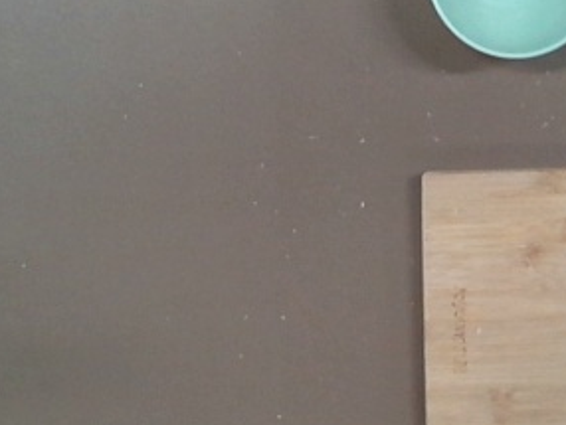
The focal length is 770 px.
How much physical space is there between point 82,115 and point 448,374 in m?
0.34

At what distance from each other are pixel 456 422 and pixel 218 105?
0.999 feet

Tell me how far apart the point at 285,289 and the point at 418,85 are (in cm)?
18.6

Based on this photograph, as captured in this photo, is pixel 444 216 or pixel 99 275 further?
pixel 99 275

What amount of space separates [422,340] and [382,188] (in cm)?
12.4

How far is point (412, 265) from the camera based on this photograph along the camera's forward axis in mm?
582

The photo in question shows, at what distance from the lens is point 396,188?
0.57 meters

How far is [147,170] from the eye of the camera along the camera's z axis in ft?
1.96

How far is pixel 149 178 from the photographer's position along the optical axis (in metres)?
0.60

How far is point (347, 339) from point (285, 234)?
96 millimetres

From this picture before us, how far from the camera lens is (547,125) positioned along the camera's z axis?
0.55m

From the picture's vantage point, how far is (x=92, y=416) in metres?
0.64

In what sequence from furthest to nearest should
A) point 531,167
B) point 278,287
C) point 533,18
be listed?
point 278,287 > point 531,167 > point 533,18

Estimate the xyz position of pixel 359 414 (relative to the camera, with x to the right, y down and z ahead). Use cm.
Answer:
(6.1, 16.2, 61.0)

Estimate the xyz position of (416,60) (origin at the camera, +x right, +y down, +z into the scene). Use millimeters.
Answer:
(98, -112, 554)

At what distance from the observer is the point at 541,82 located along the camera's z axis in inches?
21.41

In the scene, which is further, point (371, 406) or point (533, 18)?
point (371, 406)

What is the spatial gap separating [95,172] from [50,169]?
1.38 inches

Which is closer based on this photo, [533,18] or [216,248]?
[533,18]

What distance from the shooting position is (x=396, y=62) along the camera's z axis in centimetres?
55.7

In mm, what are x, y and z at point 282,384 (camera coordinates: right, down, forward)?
(0, 137, 614)

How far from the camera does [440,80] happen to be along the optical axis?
0.55 m

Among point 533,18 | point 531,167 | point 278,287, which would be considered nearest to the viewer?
point 533,18
